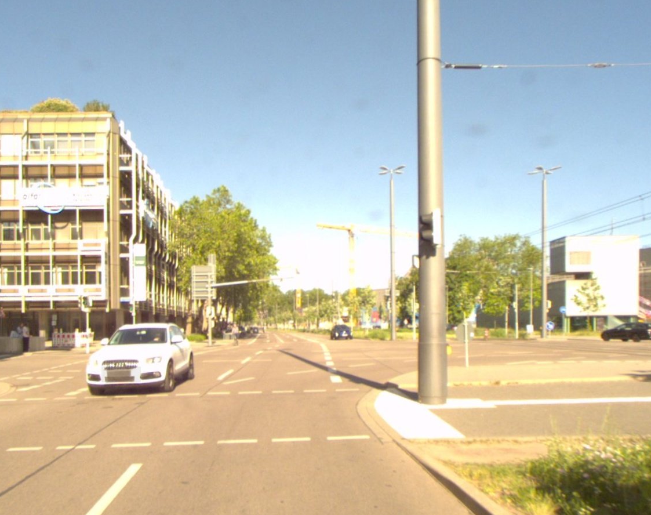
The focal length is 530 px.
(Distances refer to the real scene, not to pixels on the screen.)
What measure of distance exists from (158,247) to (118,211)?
10.5m

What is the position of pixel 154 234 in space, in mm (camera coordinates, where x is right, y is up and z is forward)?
(-20073, 2650, 60000)

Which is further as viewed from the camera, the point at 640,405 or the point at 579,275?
the point at 579,275

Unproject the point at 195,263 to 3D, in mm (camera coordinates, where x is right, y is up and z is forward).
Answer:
(-13118, -565, 51386)

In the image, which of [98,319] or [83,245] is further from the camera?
[98,319]

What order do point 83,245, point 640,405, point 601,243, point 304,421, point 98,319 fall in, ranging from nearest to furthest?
point 304,421 → point 640,405 → point 83,245 → point 98,319 → point 601,243

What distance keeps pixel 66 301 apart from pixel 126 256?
22.0 feet

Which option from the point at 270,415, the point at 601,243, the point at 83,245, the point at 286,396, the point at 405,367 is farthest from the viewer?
the point at 601,243

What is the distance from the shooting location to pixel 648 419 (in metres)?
8.31

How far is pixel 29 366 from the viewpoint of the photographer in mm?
20445

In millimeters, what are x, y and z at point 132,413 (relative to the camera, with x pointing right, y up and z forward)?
(-3738, -2967, 9466)

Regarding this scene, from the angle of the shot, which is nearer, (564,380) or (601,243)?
(564,380)

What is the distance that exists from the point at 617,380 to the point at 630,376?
1.26 metres

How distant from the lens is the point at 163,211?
67.1m

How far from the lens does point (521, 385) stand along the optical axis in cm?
1169

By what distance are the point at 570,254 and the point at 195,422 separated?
77.3m

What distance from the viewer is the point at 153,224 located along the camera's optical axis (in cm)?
5416

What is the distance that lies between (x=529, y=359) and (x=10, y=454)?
18.4m

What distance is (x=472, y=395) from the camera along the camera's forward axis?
426 inches

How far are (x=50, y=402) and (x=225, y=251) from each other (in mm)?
43747

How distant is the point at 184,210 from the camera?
54.0 metres

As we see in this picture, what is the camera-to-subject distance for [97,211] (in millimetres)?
46724

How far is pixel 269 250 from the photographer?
71910 millimetres
